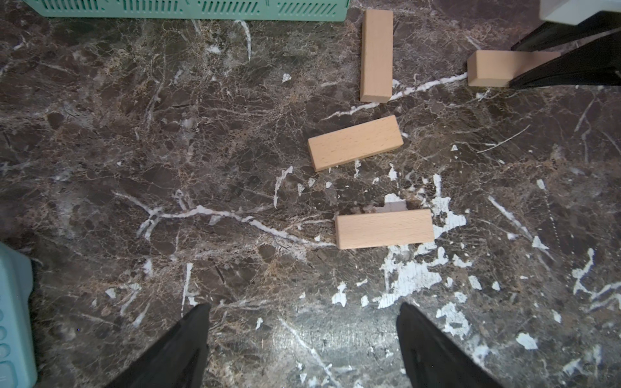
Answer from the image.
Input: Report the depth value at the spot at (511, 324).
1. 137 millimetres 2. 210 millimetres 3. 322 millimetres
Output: 2
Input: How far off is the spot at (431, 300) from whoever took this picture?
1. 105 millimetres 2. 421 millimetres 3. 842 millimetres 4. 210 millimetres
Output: 4
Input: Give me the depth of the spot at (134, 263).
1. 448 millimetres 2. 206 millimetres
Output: 2
